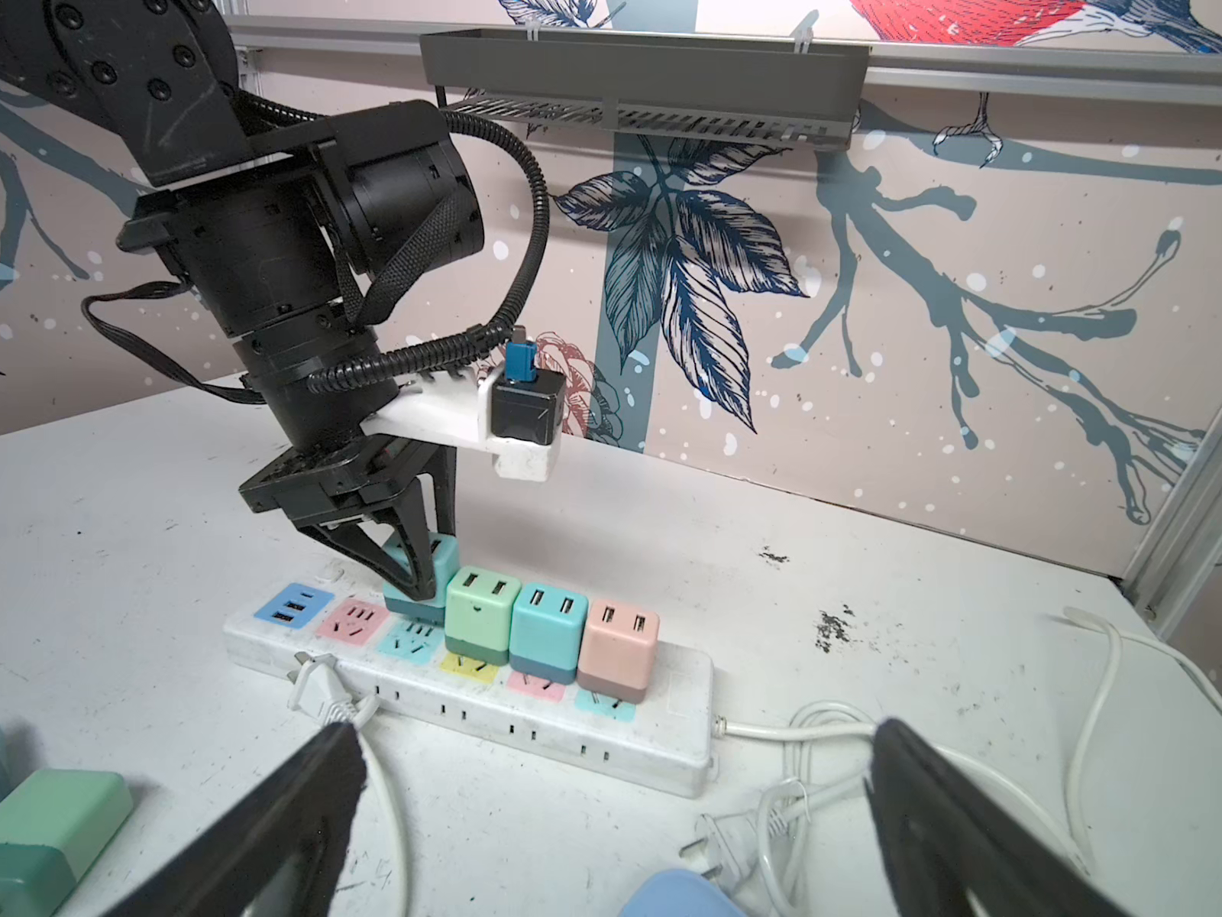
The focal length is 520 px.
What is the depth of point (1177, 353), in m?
0.489
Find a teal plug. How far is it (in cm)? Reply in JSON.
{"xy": [14, 870], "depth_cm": 20.3}
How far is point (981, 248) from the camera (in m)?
0.519
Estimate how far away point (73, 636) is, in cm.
33.0
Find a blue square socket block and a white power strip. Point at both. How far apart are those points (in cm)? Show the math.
Blue square socket block: pixel (299, 600), depth ≈ 33.8 cm
White power strip: pixel (645, 743), depth ≈ 27.6 cm
Gap in the image plane ≈ 23.0 cm
Depth gap = 33.8 − 27.6 = 6.2 cm
Distance = √(gap in the image plane² + depth gap²) = √(23.0² + 6.2²) = 23.8 cm
